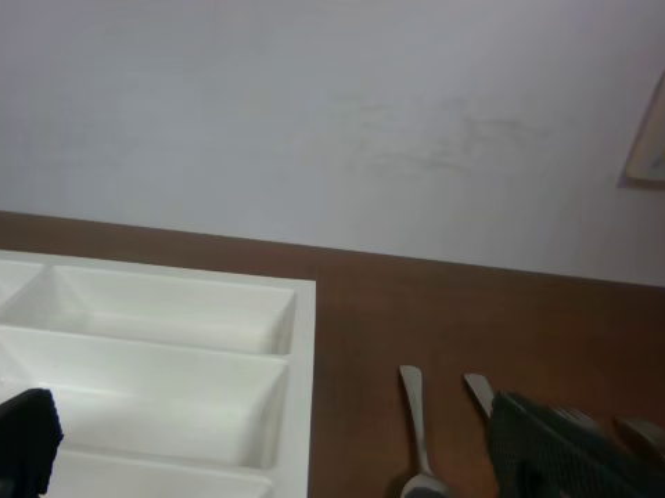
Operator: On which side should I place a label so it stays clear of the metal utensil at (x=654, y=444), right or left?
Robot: left
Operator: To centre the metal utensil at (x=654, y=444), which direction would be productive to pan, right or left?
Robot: right
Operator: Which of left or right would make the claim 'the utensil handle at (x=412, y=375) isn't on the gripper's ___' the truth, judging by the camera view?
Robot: left
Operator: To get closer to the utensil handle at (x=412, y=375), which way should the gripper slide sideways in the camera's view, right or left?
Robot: right
